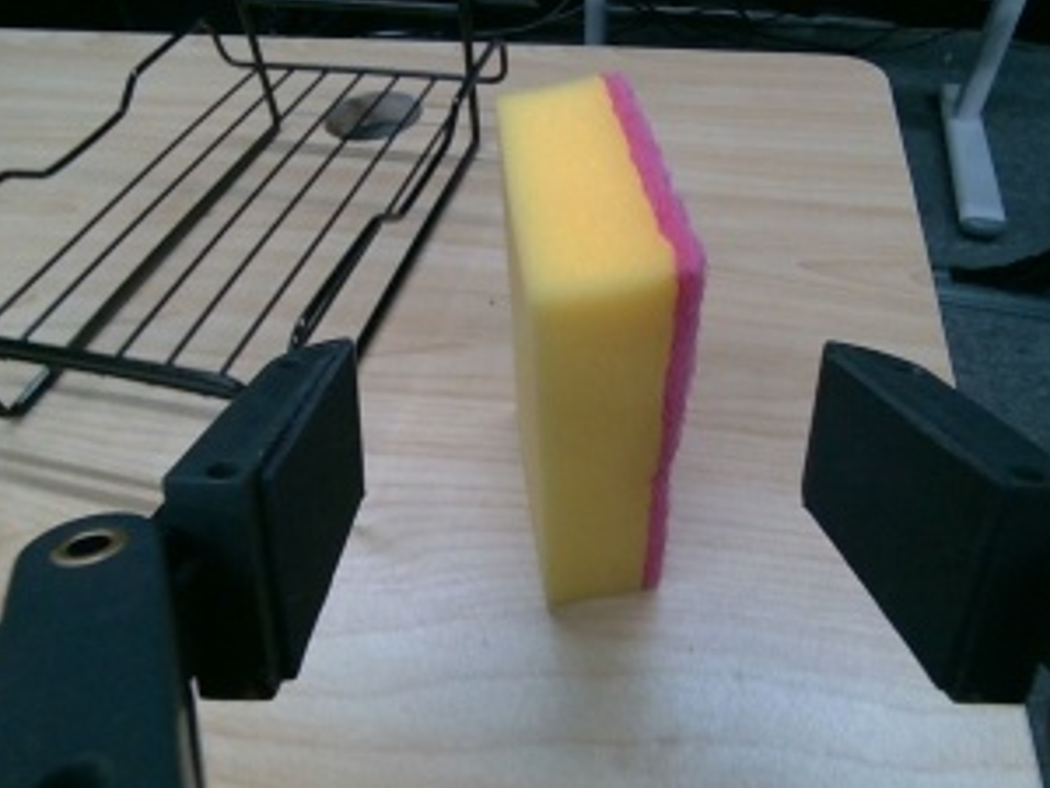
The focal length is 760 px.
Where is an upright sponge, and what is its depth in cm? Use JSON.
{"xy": [600, 323], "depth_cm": 12.5}
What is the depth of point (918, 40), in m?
1.75
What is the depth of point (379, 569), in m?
0.21
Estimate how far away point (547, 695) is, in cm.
18.4
